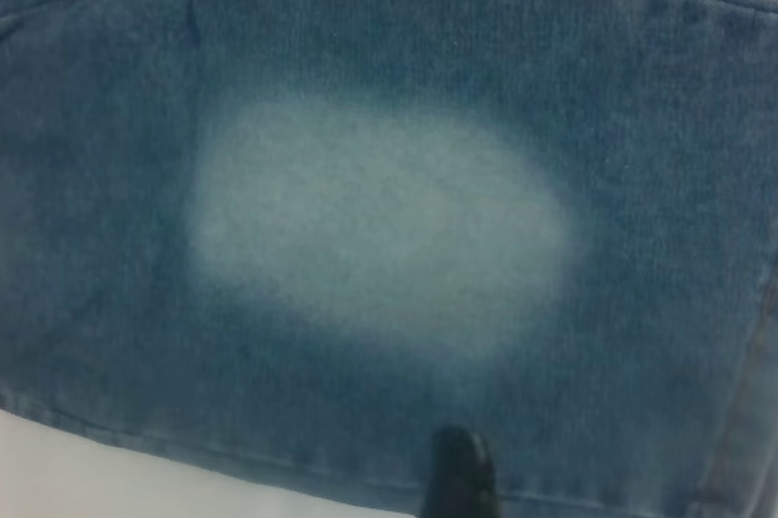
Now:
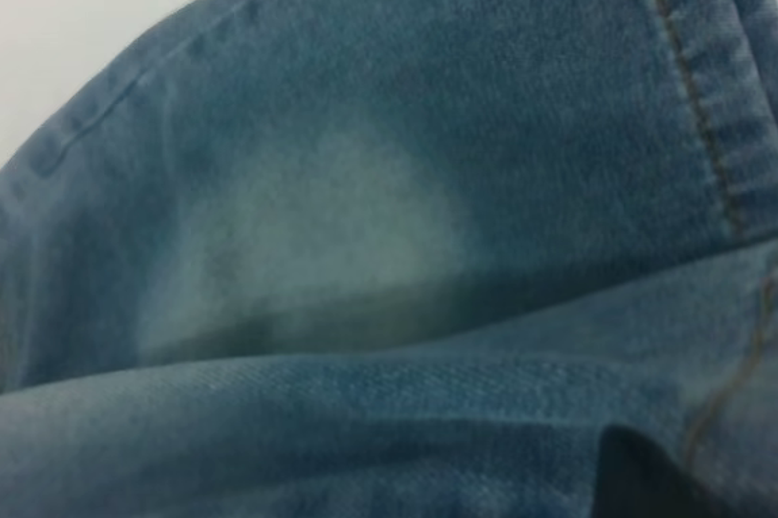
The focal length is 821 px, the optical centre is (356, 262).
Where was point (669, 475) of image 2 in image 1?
on the gripper
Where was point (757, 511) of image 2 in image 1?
on the gripper
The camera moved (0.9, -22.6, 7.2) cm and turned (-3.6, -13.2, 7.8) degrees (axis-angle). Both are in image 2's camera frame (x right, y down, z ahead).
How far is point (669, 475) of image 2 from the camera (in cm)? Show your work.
Match in image 1: it moves with the camera, so can't triangulate
Estimated depth ≈ 10.7 cm
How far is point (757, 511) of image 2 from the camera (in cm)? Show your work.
Match in image 1: it moves with the camera, so can't triangulate
Estimated depth ≈ 10.9 cm
